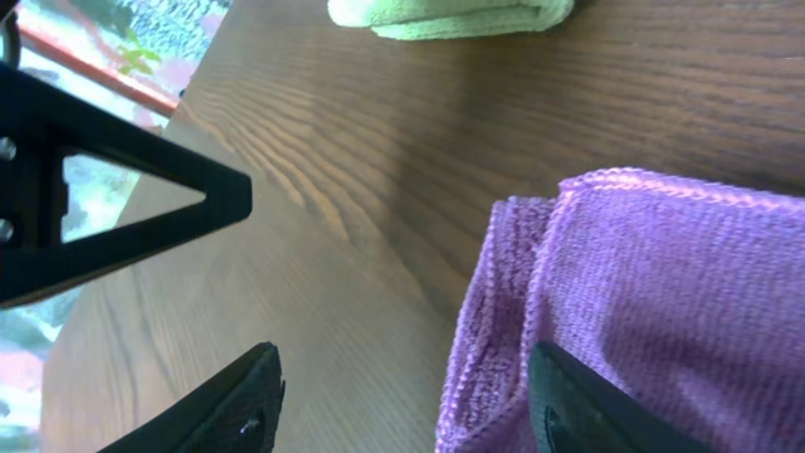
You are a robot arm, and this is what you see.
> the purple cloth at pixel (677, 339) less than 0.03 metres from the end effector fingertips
No
